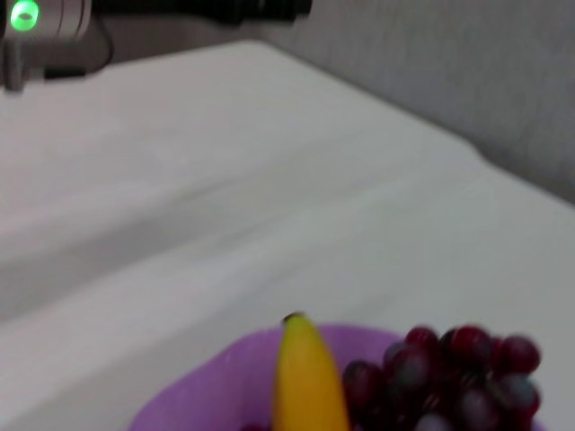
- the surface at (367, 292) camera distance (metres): 0.42
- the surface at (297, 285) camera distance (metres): 0.41
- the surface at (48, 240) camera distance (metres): 0.43
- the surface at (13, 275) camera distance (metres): 0.40
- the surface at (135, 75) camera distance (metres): 0.69
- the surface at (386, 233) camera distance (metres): 0.48
